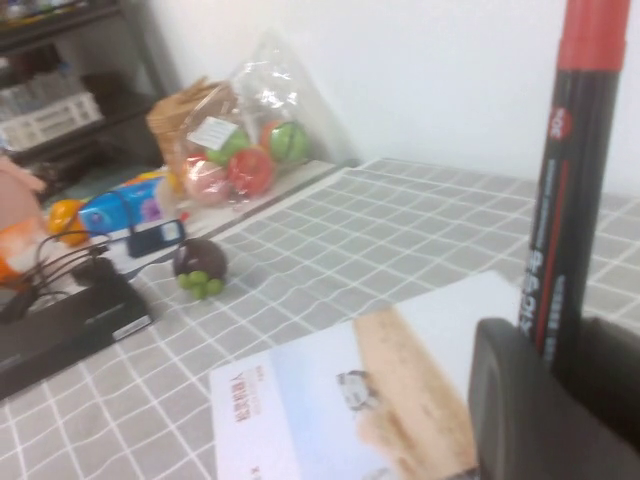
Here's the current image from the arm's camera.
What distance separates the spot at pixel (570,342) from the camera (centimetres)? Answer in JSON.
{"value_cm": 9.6}

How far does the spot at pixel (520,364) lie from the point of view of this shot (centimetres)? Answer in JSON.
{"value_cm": 8.4}

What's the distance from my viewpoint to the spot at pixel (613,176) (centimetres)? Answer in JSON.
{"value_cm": 61.6}

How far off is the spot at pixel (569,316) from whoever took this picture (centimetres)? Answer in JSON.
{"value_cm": 9.4}

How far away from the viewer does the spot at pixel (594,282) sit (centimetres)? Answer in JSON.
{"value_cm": 48.5}

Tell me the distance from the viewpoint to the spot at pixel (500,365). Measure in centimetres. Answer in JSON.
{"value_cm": 8.5}

